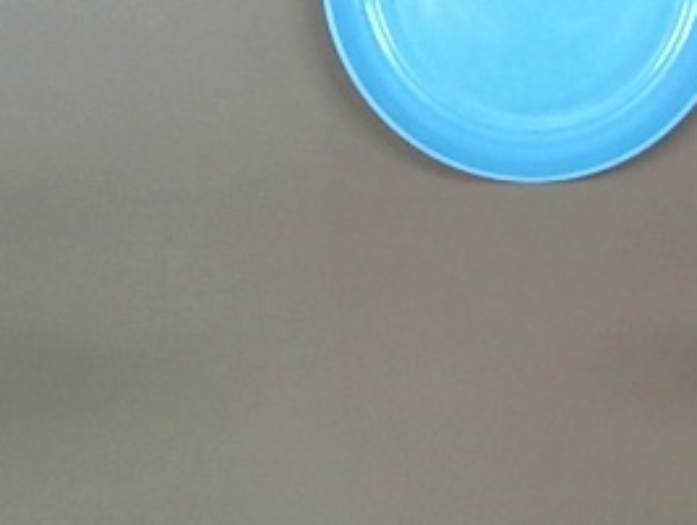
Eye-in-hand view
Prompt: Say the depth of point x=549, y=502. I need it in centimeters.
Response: Approximately 55 centimeters.

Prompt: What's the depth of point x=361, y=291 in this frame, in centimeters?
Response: Somewhere near 54 centimeters.

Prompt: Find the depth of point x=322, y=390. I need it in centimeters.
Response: It's 55 centimeters away.

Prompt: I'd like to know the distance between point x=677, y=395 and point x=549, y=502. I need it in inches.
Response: It comes to 4 inches.

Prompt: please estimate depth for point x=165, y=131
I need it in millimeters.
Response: It's roughly 534 millimeters from the lens.

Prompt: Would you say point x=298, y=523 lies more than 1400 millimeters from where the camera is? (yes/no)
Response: No

